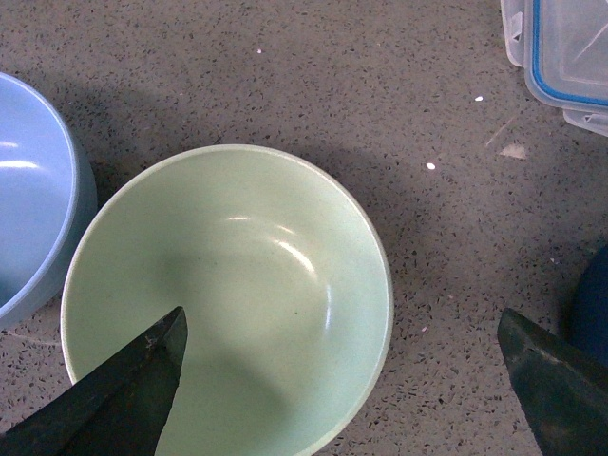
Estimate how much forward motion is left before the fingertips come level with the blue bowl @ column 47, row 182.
129 mm

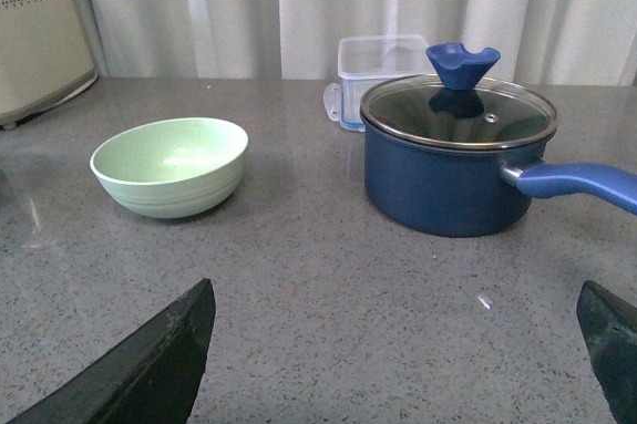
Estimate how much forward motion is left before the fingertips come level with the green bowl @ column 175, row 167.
328 mm

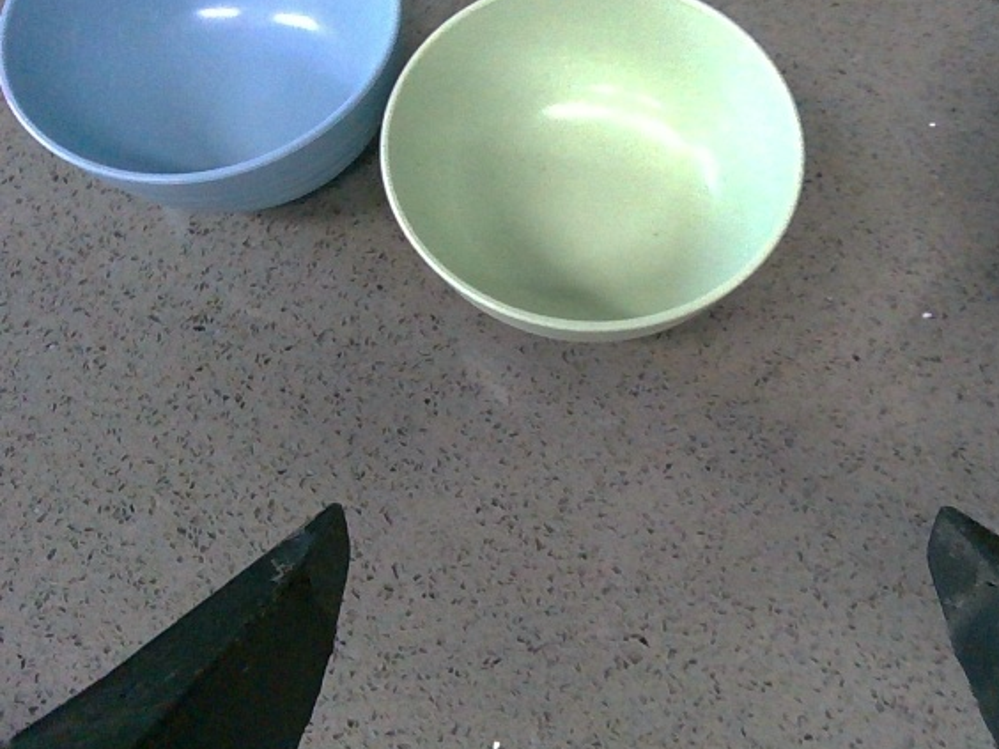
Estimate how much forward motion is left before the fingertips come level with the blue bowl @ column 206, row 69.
234 mm

